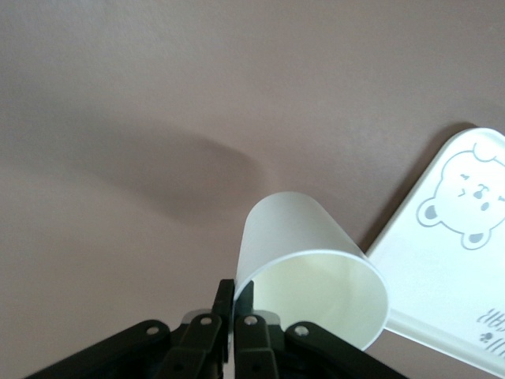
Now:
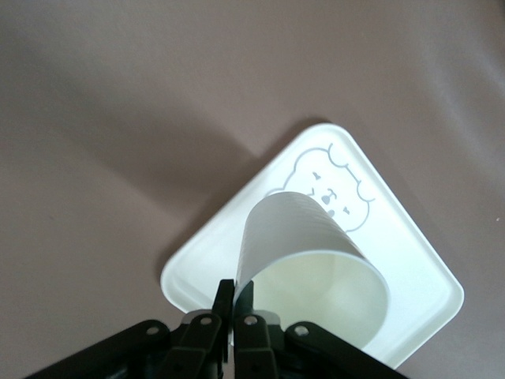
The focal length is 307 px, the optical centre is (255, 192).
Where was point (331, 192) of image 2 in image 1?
[483, 186]
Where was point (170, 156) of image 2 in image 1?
[329, 196]
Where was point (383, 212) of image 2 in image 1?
out of view
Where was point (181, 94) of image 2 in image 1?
[330, 143]
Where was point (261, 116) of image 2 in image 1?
[403, 139]
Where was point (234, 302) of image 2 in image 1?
on the gripper
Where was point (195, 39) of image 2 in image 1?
[334, 93]
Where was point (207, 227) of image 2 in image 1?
[371, 246]
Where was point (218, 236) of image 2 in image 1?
[381, 250]
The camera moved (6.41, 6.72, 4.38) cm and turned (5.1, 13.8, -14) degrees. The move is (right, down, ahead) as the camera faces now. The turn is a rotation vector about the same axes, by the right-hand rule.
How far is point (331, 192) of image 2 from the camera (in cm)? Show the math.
Same point in image 1: (483, 186)
Lens distortion: small
Corrected for the turn = (483, 186) rotated by (-5.1, -13.8, 14) degrees = (378, 253)
Disparity in y = 253 - 192 = 61 px
Pixels from centre = 253 - 192 = 61 px
Depth = (focal length × move down - pixels from centre × move ahead) / disparity = (307 × 6.72 - 61 × 4.38) / 61 = (2063.04 - 267.18) / 61 = 1795.86 / 61 = 29.4 cm
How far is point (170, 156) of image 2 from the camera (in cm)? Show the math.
Same point in image 1: (329, 196)
Lens distortion: small
Corrected for the turn = (329, 196) rotated by (-5.1, -13.8, 14) degrees = (248, 231)
Disparity in x = 248 - 170 = 78 px
Pixels from centre = 248 - 255 = -7 px
Depth = (focal length × move right - pixels from centre × move ahead) / disparity = (307 × 6.41 - (-7) × 4.38) / 78 = (1967.87 - (-30.66)) / 78 = 1998.53 / 78 = 25.6 cm
